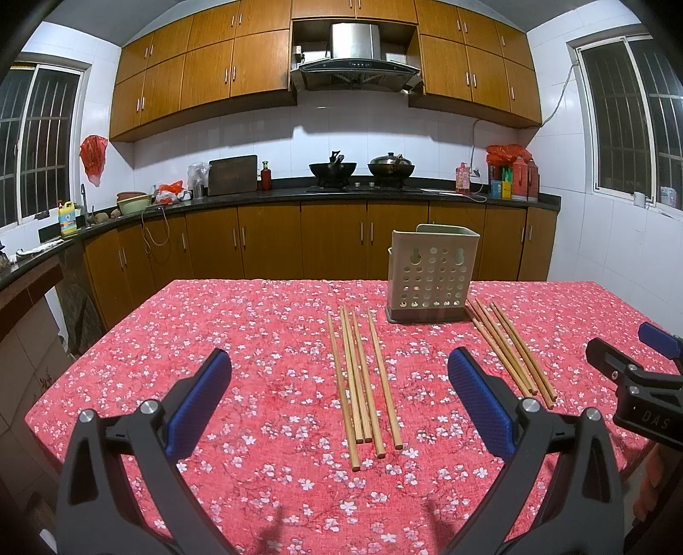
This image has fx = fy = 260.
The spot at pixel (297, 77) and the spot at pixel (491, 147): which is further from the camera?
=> The spot at pixel (491, 147).
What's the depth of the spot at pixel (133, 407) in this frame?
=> Around 0.20 meters.
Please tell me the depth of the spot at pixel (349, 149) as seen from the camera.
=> Around 1.81 meters.
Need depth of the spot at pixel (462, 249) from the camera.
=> Around 0.35 meters.
